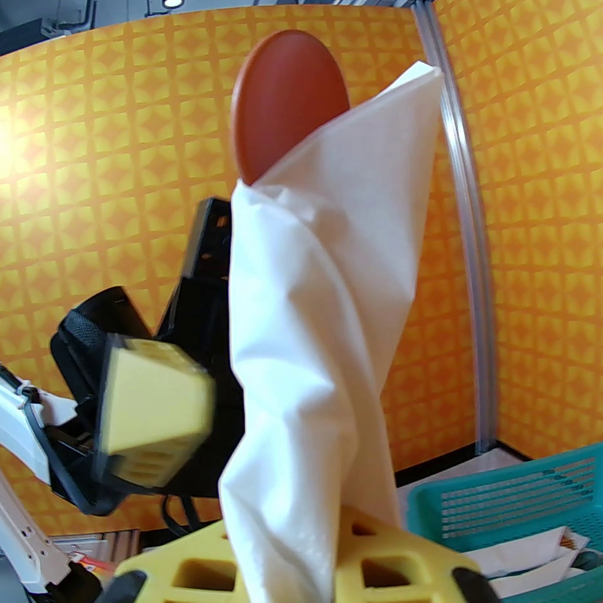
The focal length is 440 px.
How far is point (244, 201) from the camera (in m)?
0.084
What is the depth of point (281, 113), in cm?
8.7
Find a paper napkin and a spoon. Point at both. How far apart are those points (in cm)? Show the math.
Paper napkin: pixel (322, 329), depth ≈ 8.0 cm
Spoon: pixel (290, 108), depth ≈ 8.8 cm
Gap in the image plane ≈ 4.7 cm
Depth gap = 8.8 - 8.0 = 0.8 cm
Total distance = √(gap in the image plane² + depth gap²) = √(4.7² + 0.8²) = 4.8 cm
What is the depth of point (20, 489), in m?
0.634
